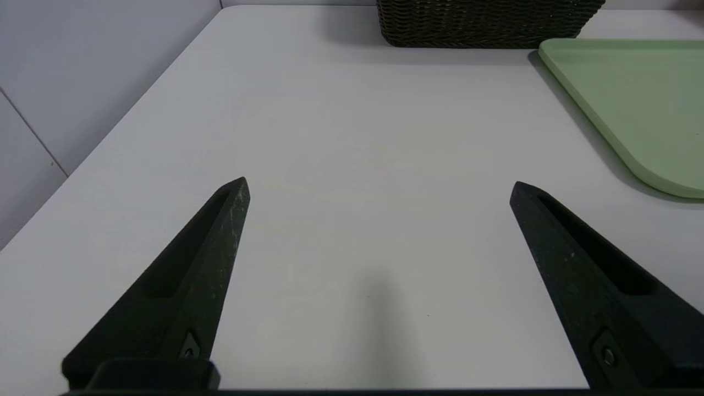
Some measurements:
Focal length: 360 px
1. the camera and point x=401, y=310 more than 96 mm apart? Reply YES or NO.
YES
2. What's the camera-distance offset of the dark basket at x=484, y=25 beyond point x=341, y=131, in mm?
by 100 mm
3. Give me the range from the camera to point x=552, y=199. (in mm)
It's 106 mm away.
